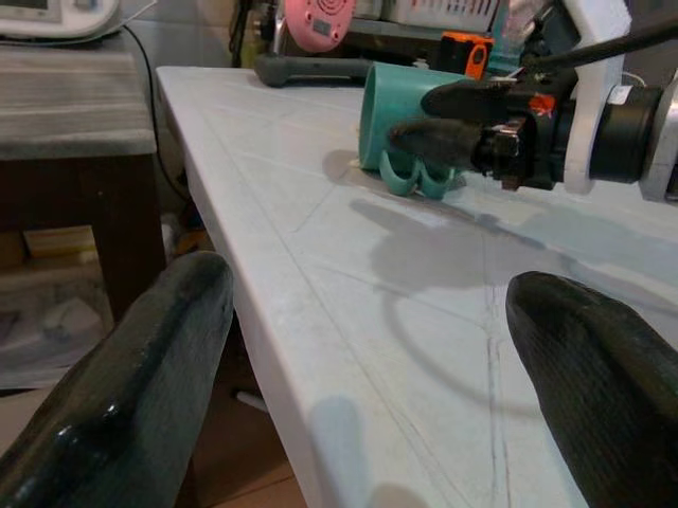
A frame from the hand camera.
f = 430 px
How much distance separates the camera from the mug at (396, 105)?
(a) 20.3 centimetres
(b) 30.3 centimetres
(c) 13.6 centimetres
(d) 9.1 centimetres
(b) 30.3 centimetres
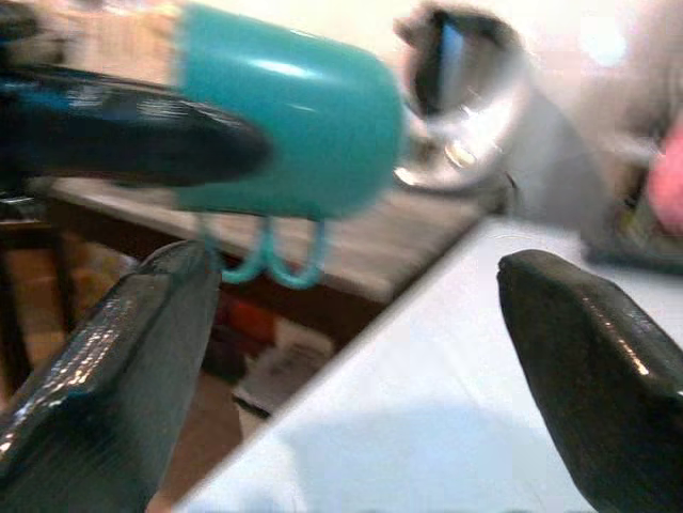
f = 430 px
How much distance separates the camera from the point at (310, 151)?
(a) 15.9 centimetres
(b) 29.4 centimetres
(a) 15.9 centimetres
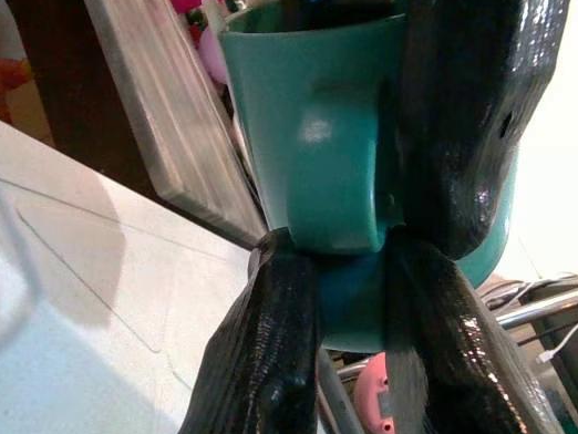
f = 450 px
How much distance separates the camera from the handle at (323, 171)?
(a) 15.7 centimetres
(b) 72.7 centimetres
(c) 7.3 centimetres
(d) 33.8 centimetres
(c) 7.3 centimetres
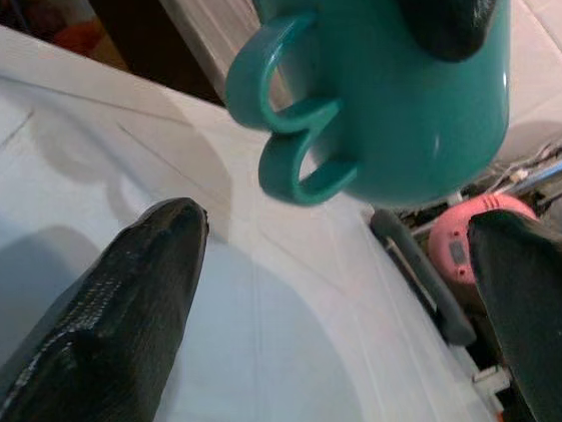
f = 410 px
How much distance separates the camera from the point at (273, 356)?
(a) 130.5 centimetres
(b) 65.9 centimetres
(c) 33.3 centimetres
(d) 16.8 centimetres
(d) 16.8 centimetres
